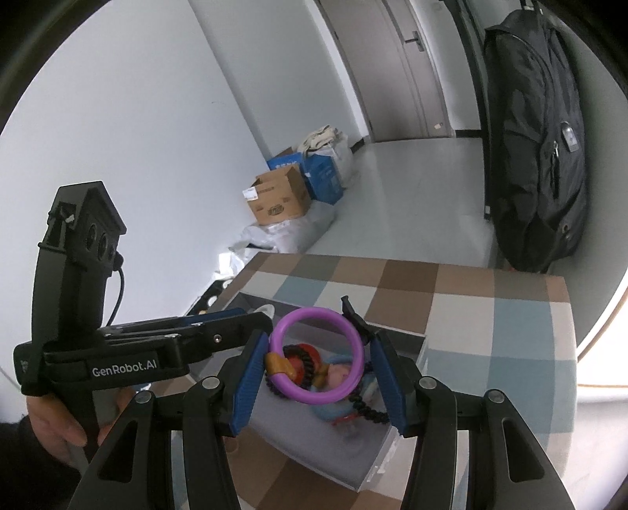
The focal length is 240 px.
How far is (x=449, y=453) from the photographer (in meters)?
0.041

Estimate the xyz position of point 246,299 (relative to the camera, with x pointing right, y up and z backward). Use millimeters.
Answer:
(-74, -26, -234)

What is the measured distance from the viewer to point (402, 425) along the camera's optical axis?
6.1 centimetres

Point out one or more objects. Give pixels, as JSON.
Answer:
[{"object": "purple ring", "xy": [317, 356]}]

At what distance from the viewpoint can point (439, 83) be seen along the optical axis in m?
1.427

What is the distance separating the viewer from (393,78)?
1.590 meters

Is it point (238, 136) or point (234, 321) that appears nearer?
point (234, 321)

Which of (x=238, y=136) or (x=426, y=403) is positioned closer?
(x=426, y=403)

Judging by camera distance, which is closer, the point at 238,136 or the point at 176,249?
the point at 176,249

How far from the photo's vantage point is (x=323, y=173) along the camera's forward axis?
4.144 ft

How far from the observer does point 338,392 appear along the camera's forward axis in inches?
3.85

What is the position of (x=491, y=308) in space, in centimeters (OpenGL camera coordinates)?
(15.7, -3.3, -18.1)

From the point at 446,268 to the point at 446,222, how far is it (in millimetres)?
847

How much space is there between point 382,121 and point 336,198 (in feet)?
4.274

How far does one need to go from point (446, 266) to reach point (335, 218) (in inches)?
41.98

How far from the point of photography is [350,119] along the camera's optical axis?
199.1cm

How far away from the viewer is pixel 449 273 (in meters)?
0.231

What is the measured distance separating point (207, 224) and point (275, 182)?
0.375m
